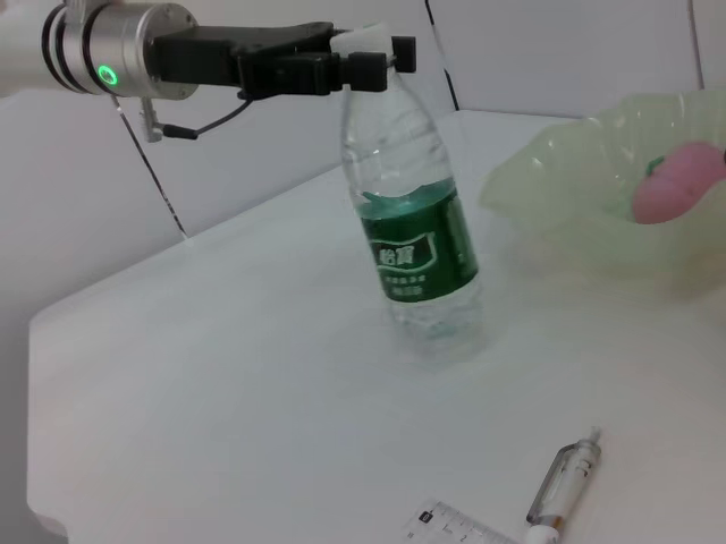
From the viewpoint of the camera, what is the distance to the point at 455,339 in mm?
442

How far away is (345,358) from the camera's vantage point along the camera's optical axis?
1.534ft

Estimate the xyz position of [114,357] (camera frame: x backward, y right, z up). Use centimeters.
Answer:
(-60.3, -22.4, -7.3)

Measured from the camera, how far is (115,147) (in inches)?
31.01

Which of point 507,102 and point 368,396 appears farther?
point 507,102

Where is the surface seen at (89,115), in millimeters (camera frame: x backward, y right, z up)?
(-766, -311, 175)

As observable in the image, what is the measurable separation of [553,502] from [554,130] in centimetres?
34.4

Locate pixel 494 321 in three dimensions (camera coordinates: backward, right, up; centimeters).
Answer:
(-44.6, 8.0, -3.1)

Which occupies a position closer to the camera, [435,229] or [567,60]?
[435,229]

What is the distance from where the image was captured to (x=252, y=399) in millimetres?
462

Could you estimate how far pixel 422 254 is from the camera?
0.391 meters

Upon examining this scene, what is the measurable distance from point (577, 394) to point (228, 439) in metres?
0.213

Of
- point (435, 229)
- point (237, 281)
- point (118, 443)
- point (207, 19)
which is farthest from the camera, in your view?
point (207, 19)

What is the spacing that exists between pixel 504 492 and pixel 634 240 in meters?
0.170

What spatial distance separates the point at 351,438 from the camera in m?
0.389

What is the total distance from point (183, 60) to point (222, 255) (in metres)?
0.390

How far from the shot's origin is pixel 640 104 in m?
0.538

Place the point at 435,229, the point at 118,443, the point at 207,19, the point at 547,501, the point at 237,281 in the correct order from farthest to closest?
1. the point at 207,19
2. the point at 237,281
3. the point at 118,443
4. the point at 435,229
5. the point at 547,501

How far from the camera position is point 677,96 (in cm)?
52.5

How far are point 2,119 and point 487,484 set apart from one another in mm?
658

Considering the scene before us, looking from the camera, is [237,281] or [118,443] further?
[237,281]

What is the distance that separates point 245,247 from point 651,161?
414 millimetres

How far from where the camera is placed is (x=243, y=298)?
0.621m
